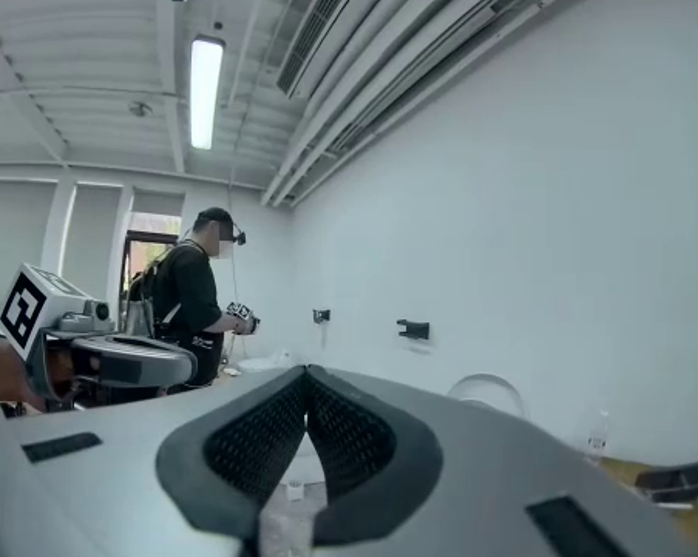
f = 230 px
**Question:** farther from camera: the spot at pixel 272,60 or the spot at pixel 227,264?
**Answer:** spot at pixel 227,264

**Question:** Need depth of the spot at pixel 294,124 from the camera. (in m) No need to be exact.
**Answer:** 1.8

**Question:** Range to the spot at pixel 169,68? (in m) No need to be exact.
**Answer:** 0.8

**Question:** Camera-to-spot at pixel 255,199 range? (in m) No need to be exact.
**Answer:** 2.8

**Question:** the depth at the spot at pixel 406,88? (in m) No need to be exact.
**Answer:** 1.2

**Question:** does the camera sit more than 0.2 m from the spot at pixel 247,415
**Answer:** no

